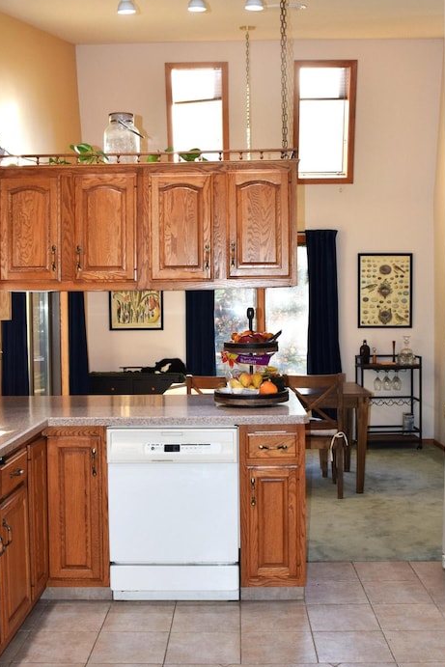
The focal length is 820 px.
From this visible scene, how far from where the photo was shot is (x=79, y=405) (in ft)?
14.4

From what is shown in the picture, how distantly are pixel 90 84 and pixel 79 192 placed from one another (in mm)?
3999

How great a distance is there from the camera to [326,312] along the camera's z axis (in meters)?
8.32

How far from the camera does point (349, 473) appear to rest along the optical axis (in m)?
7.20

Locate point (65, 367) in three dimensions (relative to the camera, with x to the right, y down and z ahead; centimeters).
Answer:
(-138, 30, 716)

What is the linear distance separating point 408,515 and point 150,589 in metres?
2.36

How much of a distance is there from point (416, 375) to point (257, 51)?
142 inches

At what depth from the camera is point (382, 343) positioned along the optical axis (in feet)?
27.7

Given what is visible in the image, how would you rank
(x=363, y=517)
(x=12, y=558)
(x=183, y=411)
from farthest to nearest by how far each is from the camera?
(x=363, y=517), (x=183, y=411), (x=12, y=558)

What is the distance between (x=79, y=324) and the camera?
7.66 meters

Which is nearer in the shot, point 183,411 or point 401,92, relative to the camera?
point 183,411

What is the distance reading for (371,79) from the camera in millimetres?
8002

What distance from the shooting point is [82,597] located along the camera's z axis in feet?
13.3

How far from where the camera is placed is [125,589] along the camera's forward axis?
4011 millimetres

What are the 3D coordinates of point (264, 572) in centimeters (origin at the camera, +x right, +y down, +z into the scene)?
(21, 117, 400)

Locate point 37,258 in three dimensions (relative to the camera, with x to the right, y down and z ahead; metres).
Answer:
(-1.00, -0.41, 4.40)

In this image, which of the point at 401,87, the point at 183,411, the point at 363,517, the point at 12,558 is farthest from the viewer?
the point at 401,87

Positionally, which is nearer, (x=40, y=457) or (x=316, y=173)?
(x=40, y=457)

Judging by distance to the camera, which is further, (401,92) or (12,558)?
(401,92)

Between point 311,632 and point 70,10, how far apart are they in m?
4.68

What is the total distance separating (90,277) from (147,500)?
1.23m

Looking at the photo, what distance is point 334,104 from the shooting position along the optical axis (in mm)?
8105

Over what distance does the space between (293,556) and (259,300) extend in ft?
13.5
